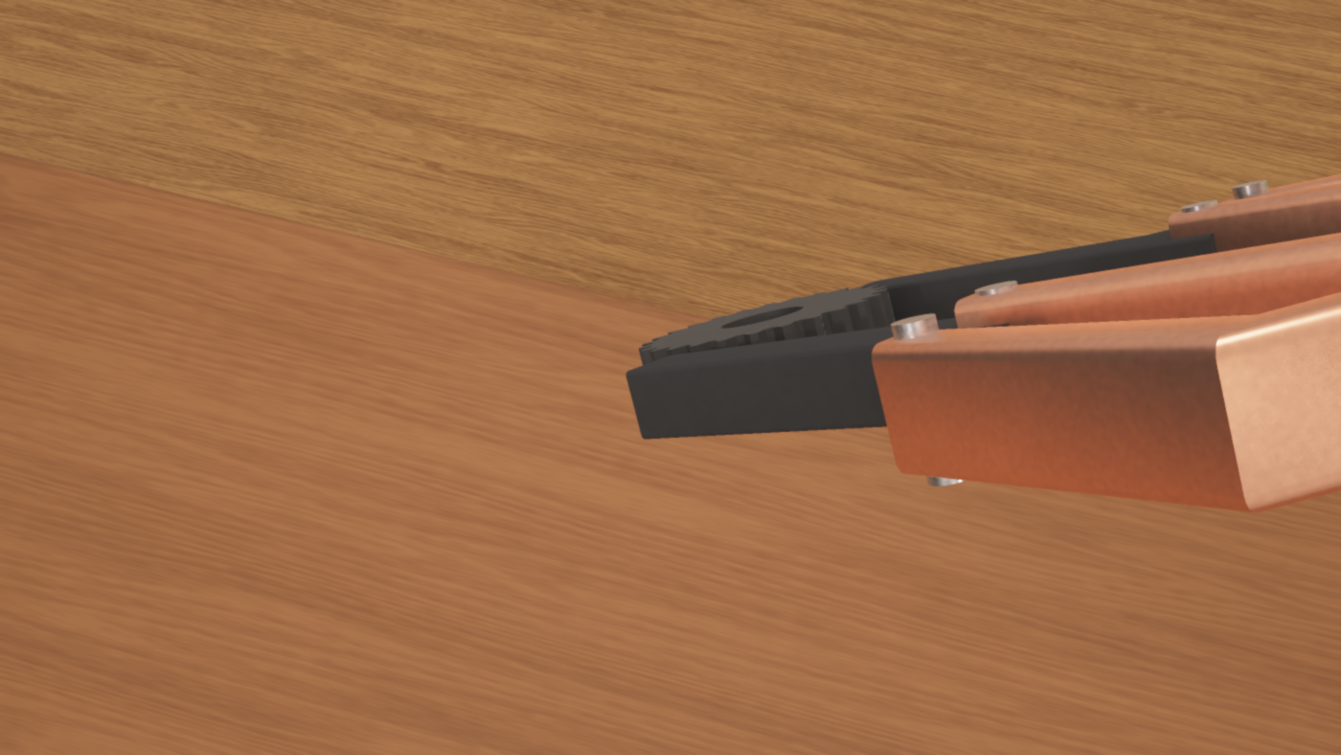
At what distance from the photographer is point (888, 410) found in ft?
0.467

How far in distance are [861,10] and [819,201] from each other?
0.282m

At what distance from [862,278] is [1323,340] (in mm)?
1472

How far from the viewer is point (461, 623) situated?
445mm

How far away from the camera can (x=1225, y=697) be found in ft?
1.407

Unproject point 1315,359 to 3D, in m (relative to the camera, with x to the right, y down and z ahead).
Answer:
(0.046, -0.001, 0.103)

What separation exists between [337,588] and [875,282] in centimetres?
27.5

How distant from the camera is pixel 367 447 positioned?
472 millimetres

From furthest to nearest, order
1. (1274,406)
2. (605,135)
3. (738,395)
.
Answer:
1. (605,135)
2. (738,395)
3. (1274,406)

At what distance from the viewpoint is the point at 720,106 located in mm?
1670

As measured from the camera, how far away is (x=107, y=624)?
0.447 meters

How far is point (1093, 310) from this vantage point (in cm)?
14.2

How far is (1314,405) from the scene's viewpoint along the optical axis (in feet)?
0.339

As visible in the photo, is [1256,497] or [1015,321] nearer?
[1256,497]

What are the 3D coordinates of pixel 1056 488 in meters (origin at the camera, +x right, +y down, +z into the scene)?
(0.033, 0.009, 0.123)

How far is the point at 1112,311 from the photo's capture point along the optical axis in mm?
141

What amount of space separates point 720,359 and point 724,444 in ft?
0.960

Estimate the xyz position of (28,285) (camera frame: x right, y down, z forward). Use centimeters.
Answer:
(-22.5, -3.2, 50.4)

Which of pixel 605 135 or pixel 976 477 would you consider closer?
pixel 976 477

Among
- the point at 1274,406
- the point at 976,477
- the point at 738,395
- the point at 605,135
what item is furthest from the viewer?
the point at 605,135

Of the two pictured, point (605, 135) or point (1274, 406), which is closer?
point (1274, 406)

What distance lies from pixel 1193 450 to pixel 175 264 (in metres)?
0.455

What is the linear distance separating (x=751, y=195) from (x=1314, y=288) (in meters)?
1.499
